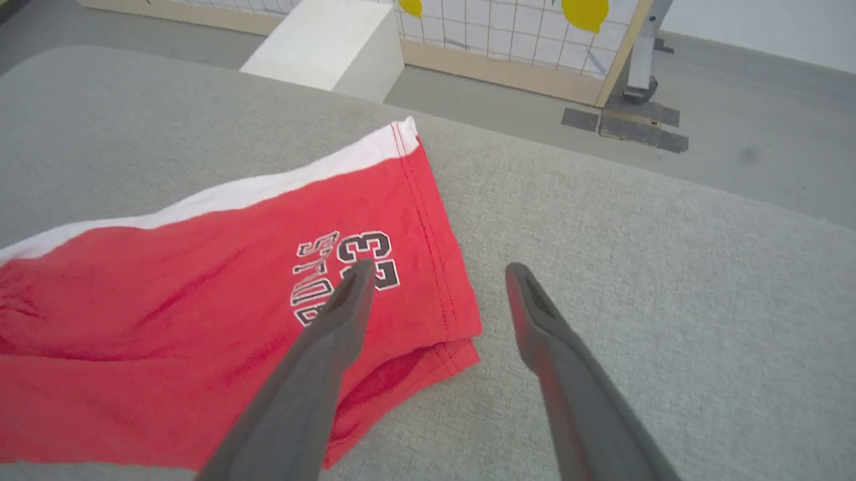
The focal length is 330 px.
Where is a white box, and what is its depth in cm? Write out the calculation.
Location: (328, 43)
Edge pixels: (275, 29), (402, 57)
Span in pixels = sqrt((402 - 275)**2 + (57 - 29)**2) = 130 px
Physical span ~ 28.3 cm
Distance = focal length * physical span / span in pixels = 330 * 28.3 / 130 = 71.8 cm
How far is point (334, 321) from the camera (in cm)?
8.2
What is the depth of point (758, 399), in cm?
15.9
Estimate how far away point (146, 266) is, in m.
0.188
